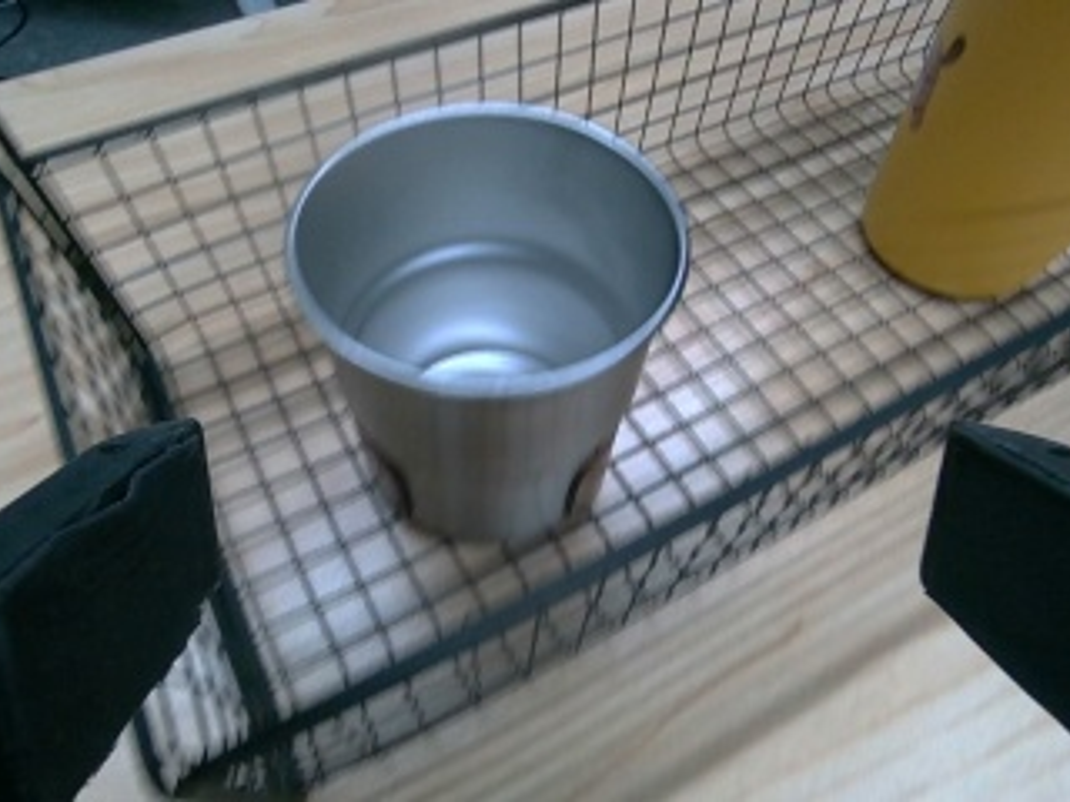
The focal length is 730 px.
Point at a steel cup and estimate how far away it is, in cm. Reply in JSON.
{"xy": [486, 315], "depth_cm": 19.6}
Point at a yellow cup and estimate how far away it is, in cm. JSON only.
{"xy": [1041, 135], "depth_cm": 18.6}
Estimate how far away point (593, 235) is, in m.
0.176
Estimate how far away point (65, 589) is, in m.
0.061
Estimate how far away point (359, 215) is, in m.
0.166
